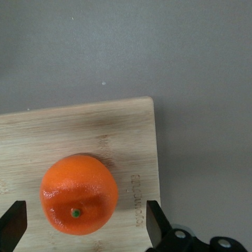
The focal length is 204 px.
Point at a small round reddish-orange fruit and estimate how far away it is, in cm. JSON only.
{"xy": [80, 195], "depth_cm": 17.4}
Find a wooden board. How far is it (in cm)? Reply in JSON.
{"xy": [88, 132], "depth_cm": 22.0}
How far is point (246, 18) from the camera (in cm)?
20.7
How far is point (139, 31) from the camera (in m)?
0.211
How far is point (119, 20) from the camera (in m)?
0.209
